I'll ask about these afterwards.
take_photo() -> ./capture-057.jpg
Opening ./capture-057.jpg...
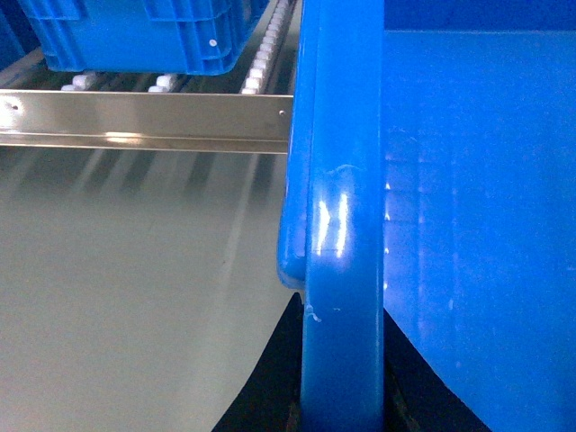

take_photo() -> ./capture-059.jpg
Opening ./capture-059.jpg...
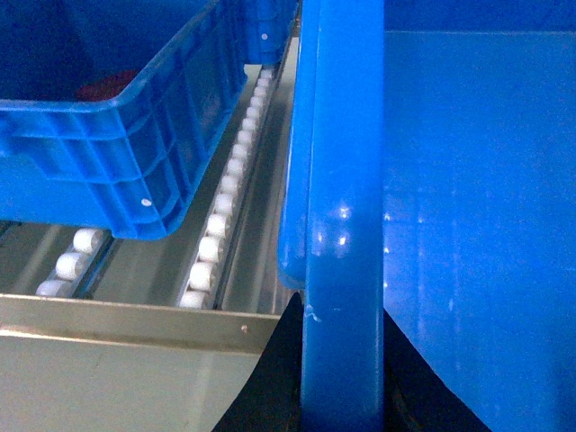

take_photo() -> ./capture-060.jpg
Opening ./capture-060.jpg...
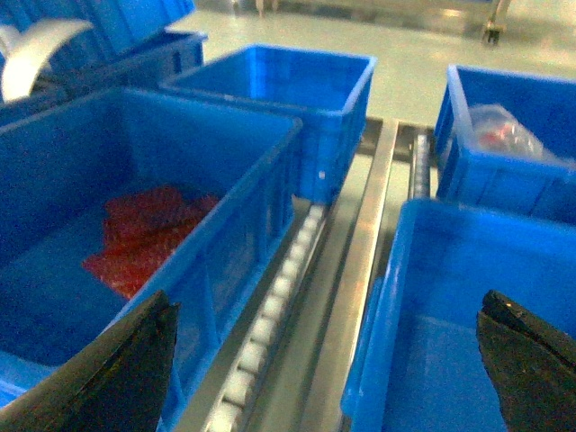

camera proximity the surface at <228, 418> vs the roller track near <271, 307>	the surface at <228, 418>
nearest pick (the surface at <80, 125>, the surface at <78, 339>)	the surface at <78, 339>
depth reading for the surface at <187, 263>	28 cm
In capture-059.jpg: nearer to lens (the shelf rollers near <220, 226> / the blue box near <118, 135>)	the blue box
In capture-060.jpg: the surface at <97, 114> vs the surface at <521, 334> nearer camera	the surface at <521, 334>
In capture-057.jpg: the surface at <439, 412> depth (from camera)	6 cm
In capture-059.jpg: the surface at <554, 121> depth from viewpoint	25 cm
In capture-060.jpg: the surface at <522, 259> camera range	36 cm
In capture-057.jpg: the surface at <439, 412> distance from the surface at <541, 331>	20 cm
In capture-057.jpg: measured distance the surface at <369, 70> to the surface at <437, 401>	7 cm
